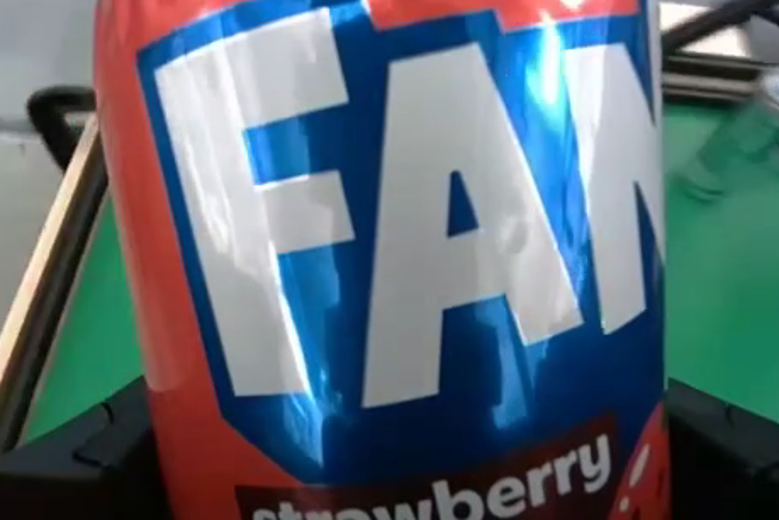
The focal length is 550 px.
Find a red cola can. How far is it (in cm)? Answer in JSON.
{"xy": [379, 113], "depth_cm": 5.3}
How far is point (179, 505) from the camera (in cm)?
6.8
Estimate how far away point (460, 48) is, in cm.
5.3
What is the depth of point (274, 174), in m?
0.055
